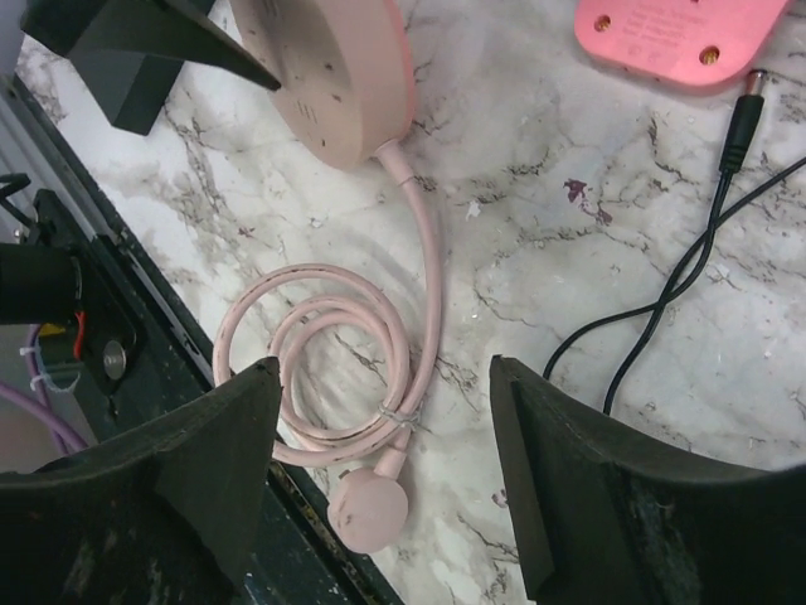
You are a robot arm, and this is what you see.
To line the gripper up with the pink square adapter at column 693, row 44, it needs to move 10.5 centimeters to the right.
